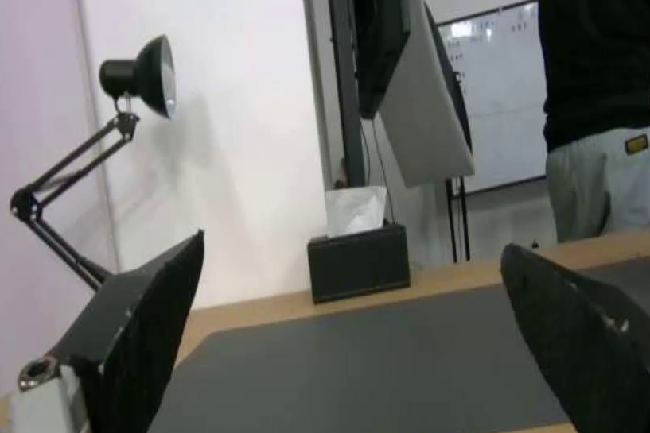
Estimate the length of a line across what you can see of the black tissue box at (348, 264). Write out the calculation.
Actual size ≈ 19.4 cm
Edges: (310, 272), (407, 254)
Size in the image = √((407 - 310)² + (272 - 254)²) = 99 px
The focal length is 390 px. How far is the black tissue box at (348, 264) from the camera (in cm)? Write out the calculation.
Depth = focal length · actual size / size in the image = 390 · 19.4 / 99 = 76.4 cm
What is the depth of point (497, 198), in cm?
303.0
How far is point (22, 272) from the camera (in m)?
0.98
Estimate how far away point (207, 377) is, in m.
0.52
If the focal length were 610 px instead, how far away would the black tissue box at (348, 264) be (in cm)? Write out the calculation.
Depth = focal length · actual size / size in the image = 610 · 19.4 / 99 = 119.5 cm
